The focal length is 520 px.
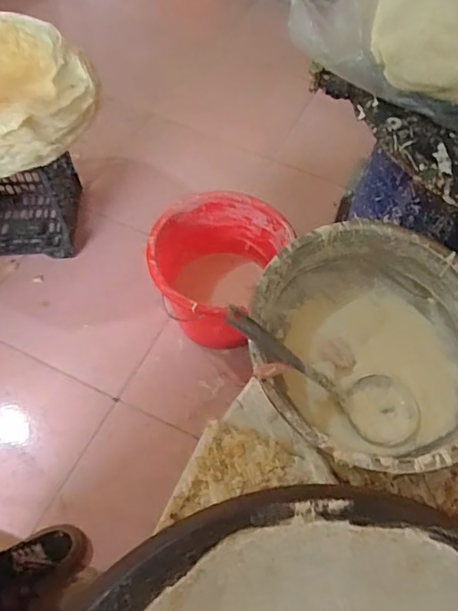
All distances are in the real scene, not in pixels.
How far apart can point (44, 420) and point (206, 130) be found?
1.205m

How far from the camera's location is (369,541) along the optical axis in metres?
0.456

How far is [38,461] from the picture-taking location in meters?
1.402

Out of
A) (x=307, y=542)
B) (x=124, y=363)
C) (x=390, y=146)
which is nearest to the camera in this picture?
(x=307, y=542)

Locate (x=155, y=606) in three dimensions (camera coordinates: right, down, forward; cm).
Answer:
(-5.6, 23.5, 43.4)

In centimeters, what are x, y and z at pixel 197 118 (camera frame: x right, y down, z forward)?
(-12.2, -74.5, 201.4)

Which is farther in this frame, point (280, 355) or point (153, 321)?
point (153, 321)

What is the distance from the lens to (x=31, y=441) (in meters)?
1.422

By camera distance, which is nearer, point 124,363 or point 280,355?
point 280,355

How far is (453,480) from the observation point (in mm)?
765

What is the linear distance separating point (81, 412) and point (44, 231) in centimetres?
59.2

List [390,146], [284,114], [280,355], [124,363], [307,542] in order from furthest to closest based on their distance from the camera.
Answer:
[284,114], [124,363], [390,146], [280,355], [307,542]

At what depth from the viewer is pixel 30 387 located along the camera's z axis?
148.5 cm

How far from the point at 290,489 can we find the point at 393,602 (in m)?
0.122

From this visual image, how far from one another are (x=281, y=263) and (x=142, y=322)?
811 millimetres

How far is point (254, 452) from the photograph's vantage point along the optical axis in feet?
2.587

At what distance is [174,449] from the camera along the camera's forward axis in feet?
4.486

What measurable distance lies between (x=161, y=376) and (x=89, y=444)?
246 mm

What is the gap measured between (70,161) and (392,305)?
1.230 m

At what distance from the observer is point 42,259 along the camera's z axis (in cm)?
161.7

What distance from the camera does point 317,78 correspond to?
94.2cm

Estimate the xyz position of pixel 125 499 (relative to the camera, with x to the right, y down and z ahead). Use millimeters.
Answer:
(-246, 465, 1321)

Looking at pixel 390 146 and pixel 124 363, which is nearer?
pixel 390 146
